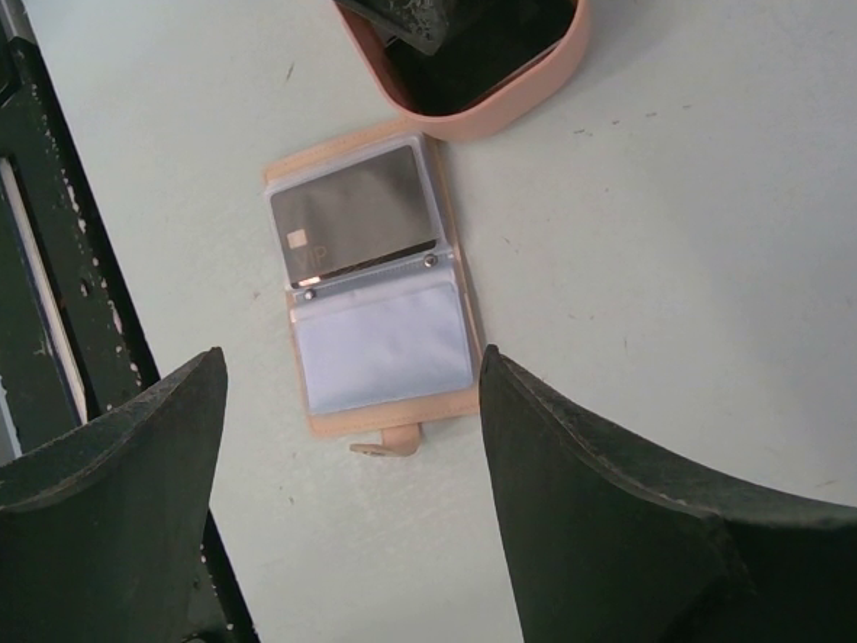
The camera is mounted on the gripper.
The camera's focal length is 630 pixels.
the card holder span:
17.3 cm
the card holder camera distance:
32.6 cm
